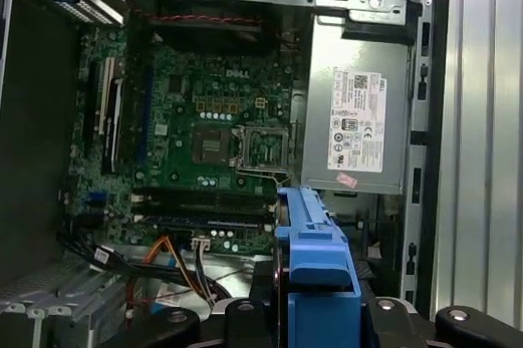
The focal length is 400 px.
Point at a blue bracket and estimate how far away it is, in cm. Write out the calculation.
Location: (323, 313)
Endpoints: (289, 277), (354, 271)
Apparent size = √((354 − 289)² + (277 − 271)²) = 65 px
Real size ≈ 2.0 cm
Depth = focal length × real size ÷ apparent size = 400 × 2.0 ÷ 65 = 12.3 cm
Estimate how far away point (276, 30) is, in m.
0.36
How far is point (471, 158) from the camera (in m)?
0.47
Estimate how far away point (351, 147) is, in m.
0.31
